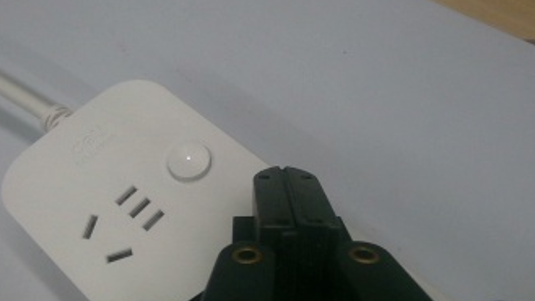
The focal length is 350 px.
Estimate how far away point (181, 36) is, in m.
0.188
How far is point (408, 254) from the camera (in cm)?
13.7
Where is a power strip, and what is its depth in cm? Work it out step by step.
Location: (127, 187)
Edge pixels: (64, 269), (210, 123)
Size in the image = √((210 − 64)² + (269 − 123)²) = 206 px
Real size ≈ 6.5 cm
Distance = focal length × real size / size in the image = 350 × 6.5 / 206 = 11.0 cm
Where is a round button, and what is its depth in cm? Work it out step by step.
Location: (189, 155)
Edge pixels: (168, 161), (210, 161)
Size in the image = 210 − 168 = 42 px
Real size ≈ 1.4 cm
Distance = focal length × real size / size in the image = 350 × 1.4 / 42 = 11.7 cm
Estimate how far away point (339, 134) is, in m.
0.161
